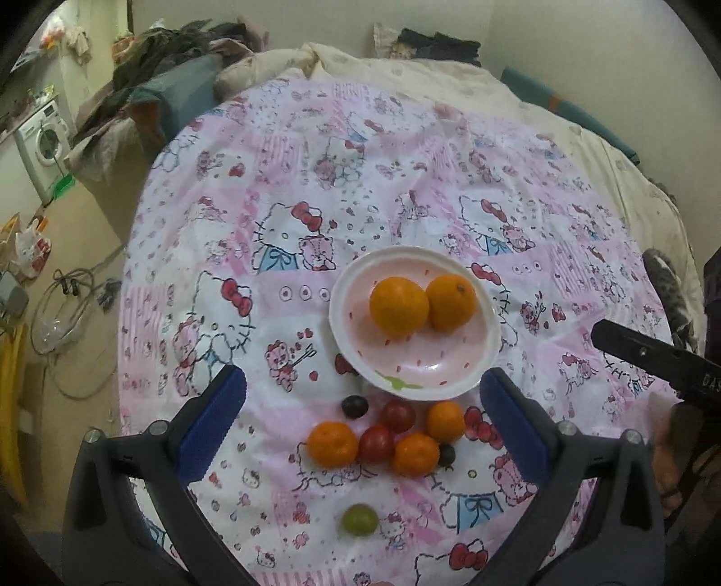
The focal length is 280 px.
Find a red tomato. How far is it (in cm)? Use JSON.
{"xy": [376, 446], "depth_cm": 21.7}
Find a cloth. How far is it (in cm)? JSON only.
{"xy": [296, 177], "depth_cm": 43.6}
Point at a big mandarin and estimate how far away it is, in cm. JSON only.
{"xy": [399, 304], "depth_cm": 27.3}
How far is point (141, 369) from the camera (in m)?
0.236
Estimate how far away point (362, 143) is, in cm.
48.7
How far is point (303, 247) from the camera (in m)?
0.342
